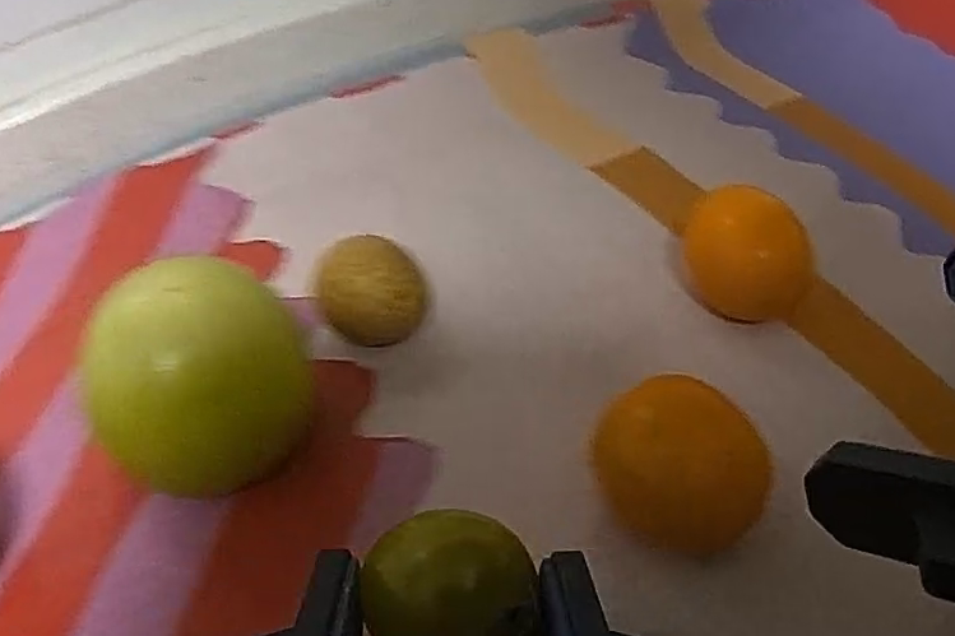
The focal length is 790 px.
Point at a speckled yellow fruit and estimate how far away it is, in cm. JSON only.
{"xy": [369, 283], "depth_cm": 17.8}
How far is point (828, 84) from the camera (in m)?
0.278
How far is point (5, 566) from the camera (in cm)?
15.1
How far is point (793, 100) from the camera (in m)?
0.271
